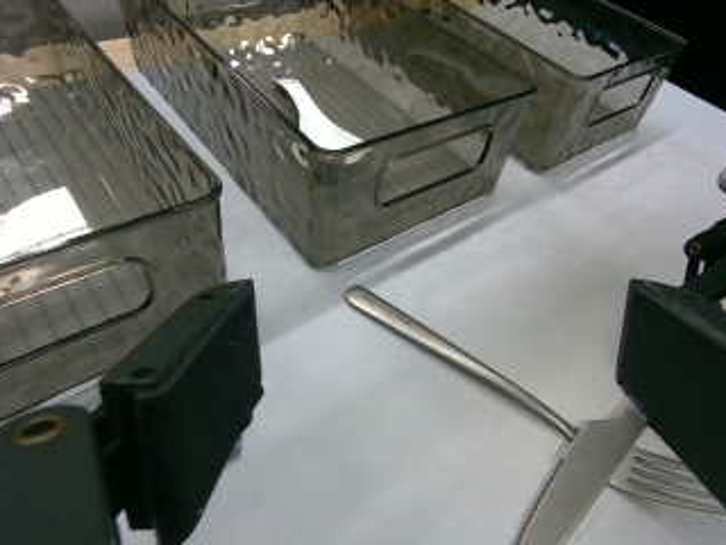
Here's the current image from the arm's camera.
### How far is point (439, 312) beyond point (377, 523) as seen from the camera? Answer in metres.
0.072

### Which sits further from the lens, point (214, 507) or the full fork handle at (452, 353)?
full fork handle at (452, 353)

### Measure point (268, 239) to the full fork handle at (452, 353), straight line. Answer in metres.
0.120

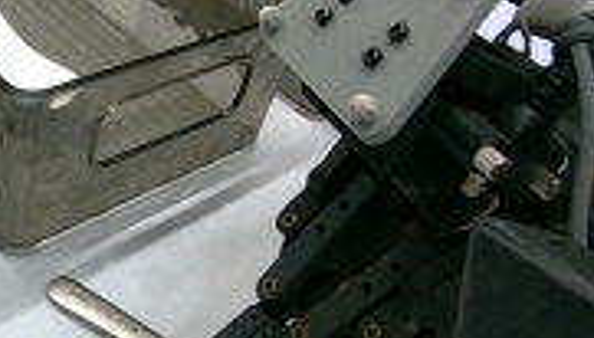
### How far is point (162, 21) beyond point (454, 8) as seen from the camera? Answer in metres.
0.219

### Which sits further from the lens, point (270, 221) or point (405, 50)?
point (270, 221)

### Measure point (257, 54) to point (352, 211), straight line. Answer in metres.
0.109

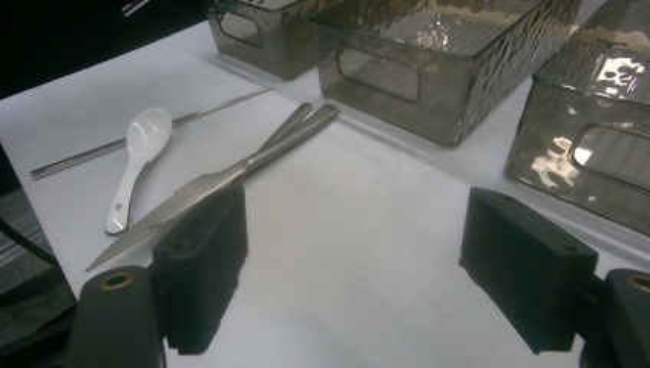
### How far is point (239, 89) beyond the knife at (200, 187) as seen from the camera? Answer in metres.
0.128

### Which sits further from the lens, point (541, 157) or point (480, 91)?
point (480, 91)

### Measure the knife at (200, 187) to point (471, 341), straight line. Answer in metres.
0.198

